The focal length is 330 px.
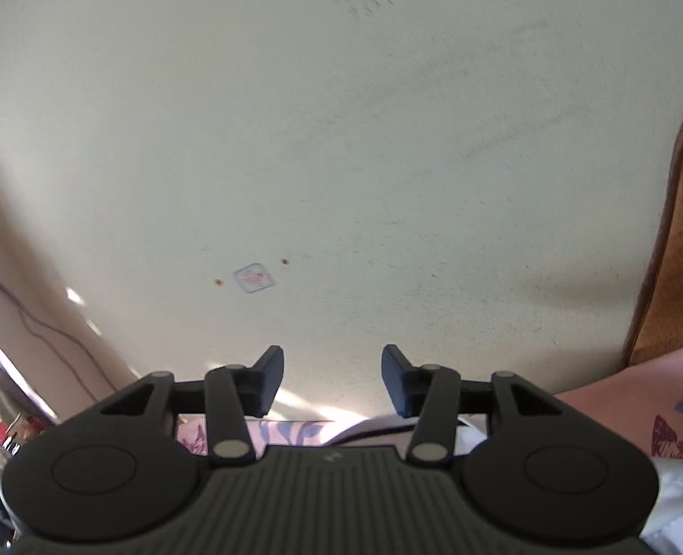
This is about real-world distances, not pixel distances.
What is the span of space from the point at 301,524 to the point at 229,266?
25.2cm

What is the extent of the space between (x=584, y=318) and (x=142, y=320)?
45.9cm

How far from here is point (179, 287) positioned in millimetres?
305

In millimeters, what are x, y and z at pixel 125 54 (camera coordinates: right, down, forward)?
(-181, -188, 192)

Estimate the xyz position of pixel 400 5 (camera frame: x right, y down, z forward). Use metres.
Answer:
(0.035, -0.151, 0.140)

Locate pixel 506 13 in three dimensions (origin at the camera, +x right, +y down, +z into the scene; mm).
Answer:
(92, -143, 123)

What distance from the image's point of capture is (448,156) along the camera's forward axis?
0.587ft

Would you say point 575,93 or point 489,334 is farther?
point 489,334

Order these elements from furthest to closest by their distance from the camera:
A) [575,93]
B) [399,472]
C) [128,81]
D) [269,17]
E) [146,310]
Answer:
[146,310], [128,81], [269,17], [575,93], [399,472]

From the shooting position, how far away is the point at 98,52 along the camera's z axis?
193mm

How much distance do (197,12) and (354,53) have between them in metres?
0.12

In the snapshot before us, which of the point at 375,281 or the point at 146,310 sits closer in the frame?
the point at 375,281

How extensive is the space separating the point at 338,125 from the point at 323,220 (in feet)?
0.21

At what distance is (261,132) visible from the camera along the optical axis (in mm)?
204

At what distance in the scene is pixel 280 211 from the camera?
230 millimetres

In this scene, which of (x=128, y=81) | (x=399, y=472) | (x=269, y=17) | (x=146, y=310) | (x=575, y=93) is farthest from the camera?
(x=146, y=310)

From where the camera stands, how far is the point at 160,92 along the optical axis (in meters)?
0.20

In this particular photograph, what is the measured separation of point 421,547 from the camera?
0.04 meters

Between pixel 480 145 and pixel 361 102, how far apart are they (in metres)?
0.07

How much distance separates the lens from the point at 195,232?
0.26 m

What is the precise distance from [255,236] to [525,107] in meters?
0.20

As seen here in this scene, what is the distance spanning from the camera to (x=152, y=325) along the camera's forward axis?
14.22 inches
